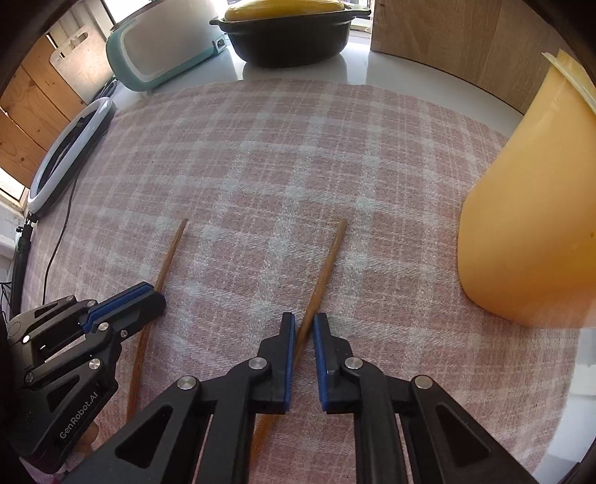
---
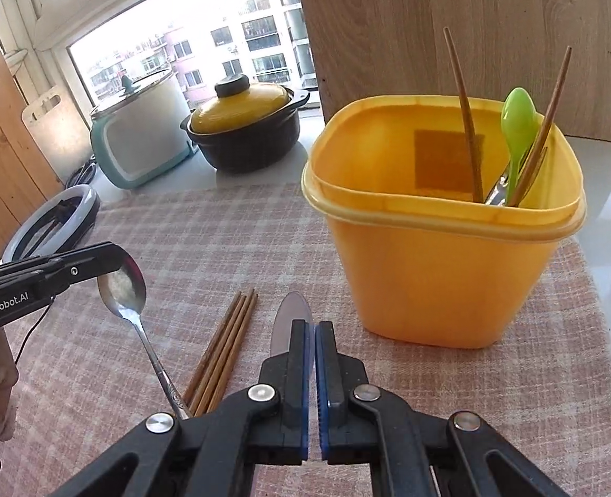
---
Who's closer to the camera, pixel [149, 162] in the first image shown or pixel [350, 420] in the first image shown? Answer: That would be pixel [350, 420] in the first image shown.
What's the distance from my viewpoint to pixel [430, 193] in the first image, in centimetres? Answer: That's 14 centimeters.
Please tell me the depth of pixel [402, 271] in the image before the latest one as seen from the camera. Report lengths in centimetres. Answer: About 13 centimeters from the camera.
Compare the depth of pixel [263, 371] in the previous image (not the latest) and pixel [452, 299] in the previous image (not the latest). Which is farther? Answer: pixel [452, 299] in the previous image (not the latest)
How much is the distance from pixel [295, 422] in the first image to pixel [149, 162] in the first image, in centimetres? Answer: roughly 25 centimeters
